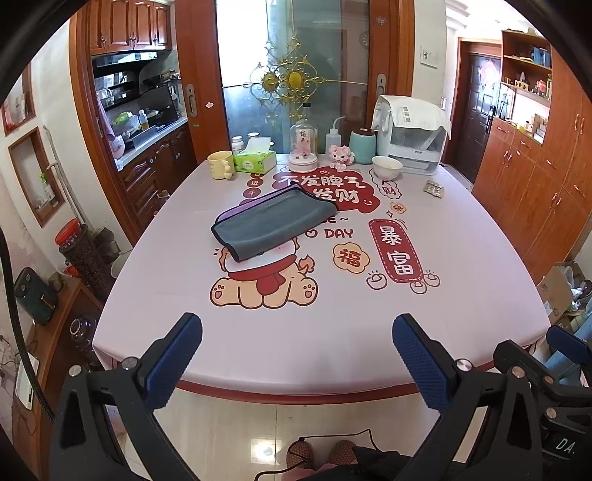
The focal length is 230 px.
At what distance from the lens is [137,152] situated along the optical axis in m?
1.252

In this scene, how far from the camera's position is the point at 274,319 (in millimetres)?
387

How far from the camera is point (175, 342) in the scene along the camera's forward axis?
0.081 m

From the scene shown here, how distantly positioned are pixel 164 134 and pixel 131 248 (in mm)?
1037

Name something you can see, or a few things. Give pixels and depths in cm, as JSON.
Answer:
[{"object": "tissue box", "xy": [255, 160], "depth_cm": 75.2}, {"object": "white bowl", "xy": [386, 167], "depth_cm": 69.9}, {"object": "pink printed tablecloth", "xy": [332, 315], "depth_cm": 39.1}, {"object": "yellow mug", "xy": [220, 165], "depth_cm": 72.7}, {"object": "pill pack", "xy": [433, 189], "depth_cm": 70.8}, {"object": "squeeze bottle", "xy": [332, 139], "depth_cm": 80.7}]

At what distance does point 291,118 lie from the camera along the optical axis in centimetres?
86.4

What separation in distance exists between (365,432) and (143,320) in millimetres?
990

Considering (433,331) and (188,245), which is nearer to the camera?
(433,331)

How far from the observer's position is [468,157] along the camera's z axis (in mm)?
2408

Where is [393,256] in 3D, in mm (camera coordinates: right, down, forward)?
(225, 13, 486)

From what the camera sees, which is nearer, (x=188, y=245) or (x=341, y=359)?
(x=341, y=359)

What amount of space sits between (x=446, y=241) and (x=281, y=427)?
0.977 m

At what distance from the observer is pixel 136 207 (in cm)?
133.8

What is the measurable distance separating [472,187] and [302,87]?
9.513ft

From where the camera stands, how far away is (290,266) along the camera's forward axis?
0.474 metres

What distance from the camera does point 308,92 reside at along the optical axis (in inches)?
30.18

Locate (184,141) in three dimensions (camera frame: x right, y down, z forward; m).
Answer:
(-1.127, -1.117, 1.933)

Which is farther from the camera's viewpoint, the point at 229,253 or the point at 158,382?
the point at 229,253
